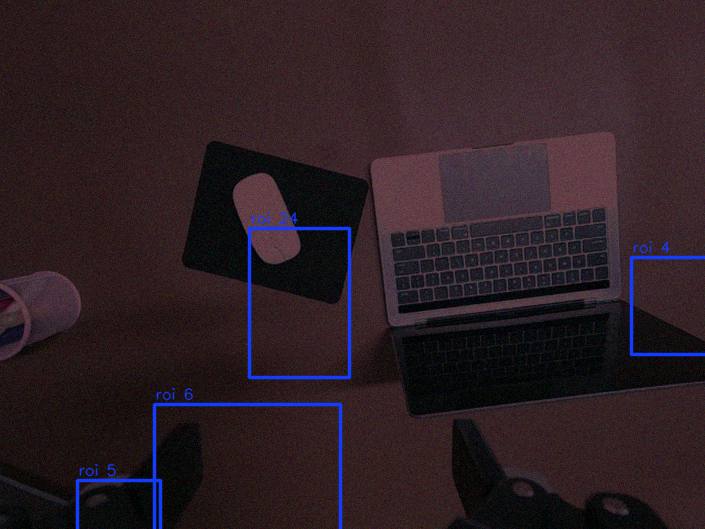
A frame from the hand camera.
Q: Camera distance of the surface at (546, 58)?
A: 20.2 in.
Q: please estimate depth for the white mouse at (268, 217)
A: 20.2 in.
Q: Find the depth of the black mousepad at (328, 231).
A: 21.2 in.
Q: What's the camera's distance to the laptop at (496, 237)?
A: 21.0 in.
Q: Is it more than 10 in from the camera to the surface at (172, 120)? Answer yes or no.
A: Yes.
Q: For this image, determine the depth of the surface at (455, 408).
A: 14.1 in.
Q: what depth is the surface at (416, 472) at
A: 22.7 in.
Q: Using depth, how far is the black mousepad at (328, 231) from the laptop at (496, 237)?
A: 8.3 in.
